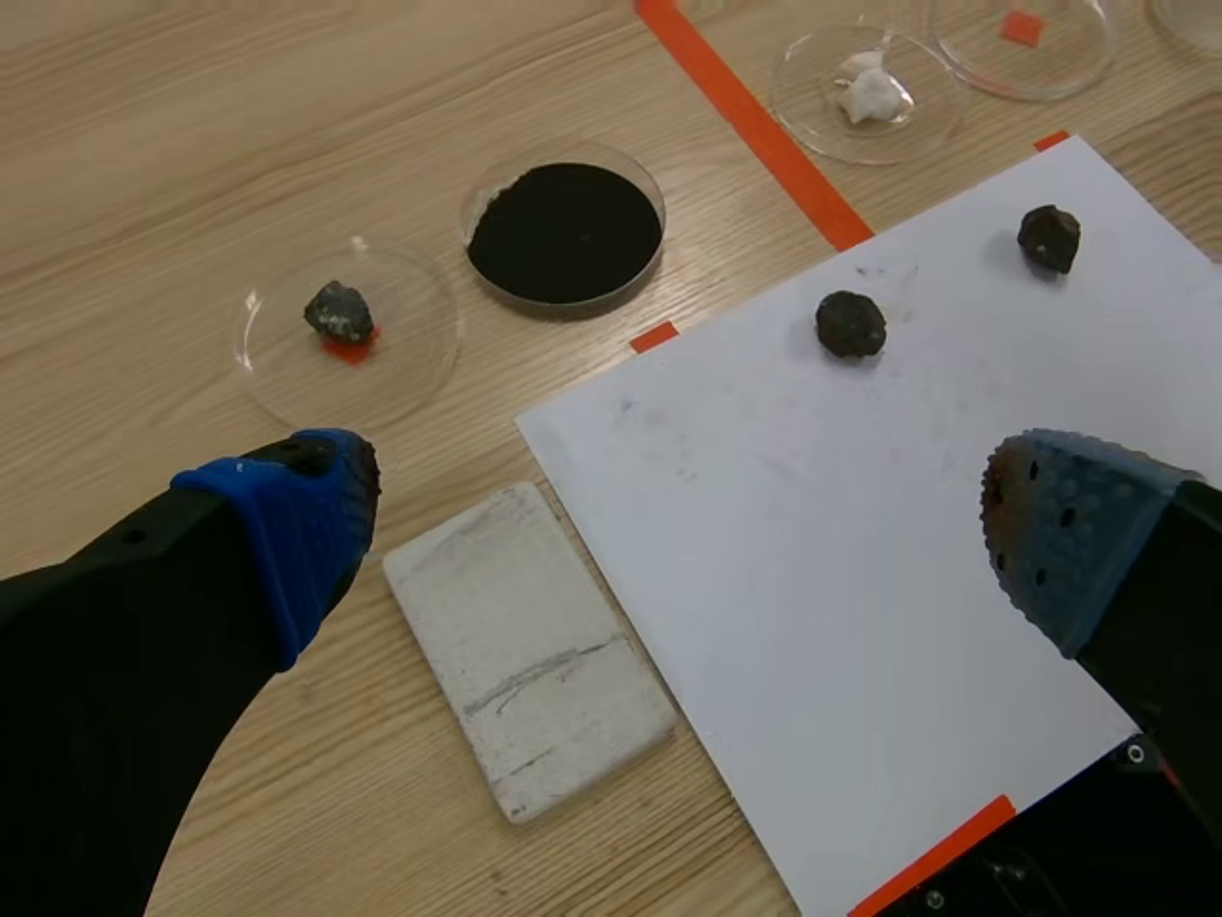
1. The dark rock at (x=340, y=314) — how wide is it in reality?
2.6 cm
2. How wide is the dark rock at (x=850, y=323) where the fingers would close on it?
I'd say 2.5 cm.
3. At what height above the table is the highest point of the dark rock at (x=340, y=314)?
Its top is 1.8 cm up.
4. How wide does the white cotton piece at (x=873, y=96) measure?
The white cotton piece at (x=873, y=96): about 2.6 cm.
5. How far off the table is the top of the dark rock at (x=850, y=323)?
It reaches 1.8 cm.
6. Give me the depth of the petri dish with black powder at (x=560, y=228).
32.9 cm.
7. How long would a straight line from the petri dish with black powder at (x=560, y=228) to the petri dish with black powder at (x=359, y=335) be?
Roughly 9.8 cm.
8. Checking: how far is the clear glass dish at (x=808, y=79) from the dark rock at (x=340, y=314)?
My estimate is 25.0 cm.
